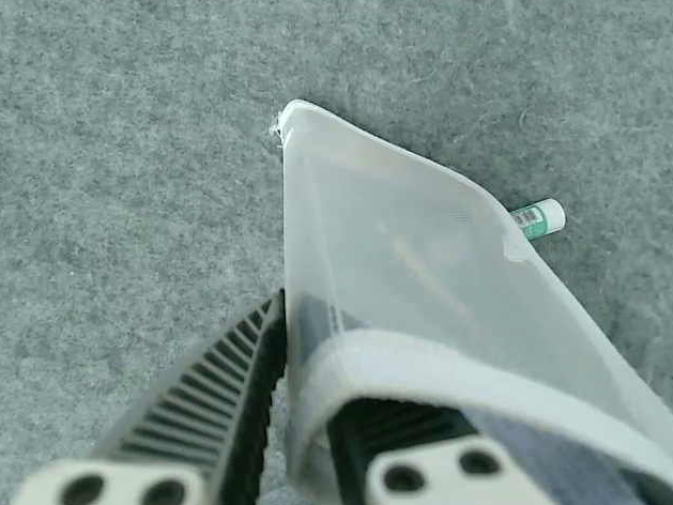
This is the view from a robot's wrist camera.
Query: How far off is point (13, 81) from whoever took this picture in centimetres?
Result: About 26.9 cm
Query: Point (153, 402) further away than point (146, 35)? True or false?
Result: False
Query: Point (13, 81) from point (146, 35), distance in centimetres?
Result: About 7.7 cm
